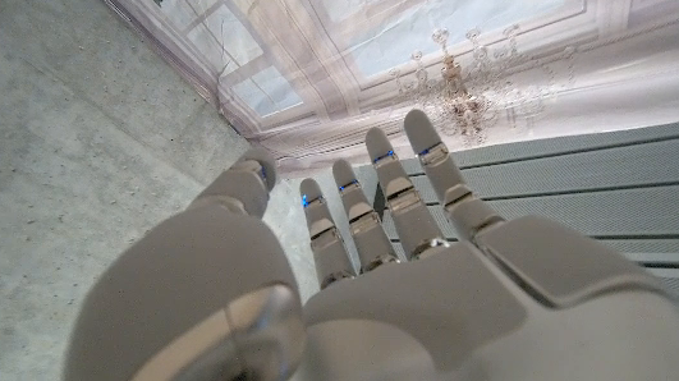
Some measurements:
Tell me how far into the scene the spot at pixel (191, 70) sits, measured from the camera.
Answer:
0.783 meters
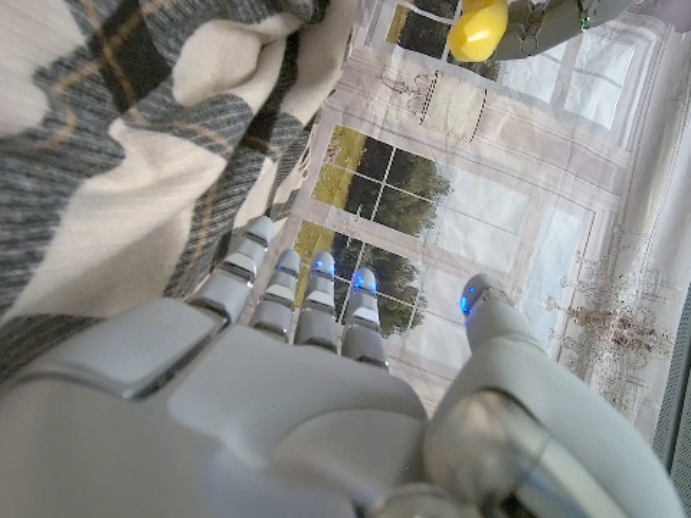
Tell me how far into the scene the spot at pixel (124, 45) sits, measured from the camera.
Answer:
0.149 meters
